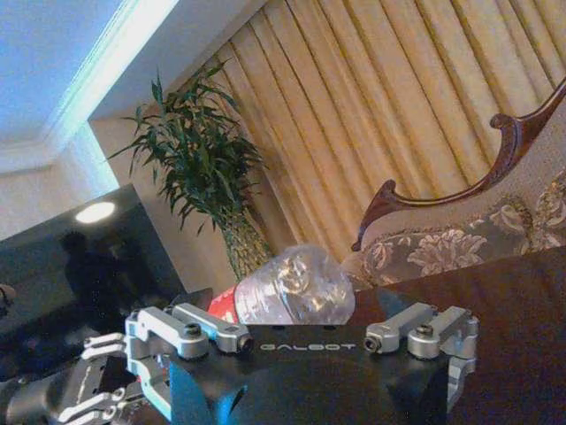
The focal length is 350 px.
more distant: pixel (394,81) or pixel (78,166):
pixel (78,166)
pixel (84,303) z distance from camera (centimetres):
233
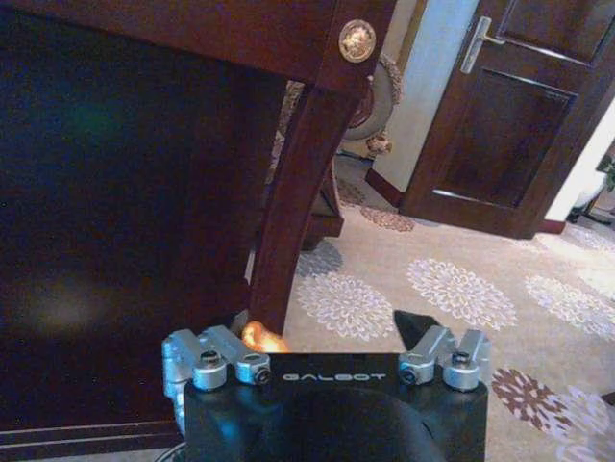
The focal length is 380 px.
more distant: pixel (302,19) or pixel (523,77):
pixel (523,77)
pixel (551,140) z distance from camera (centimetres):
179
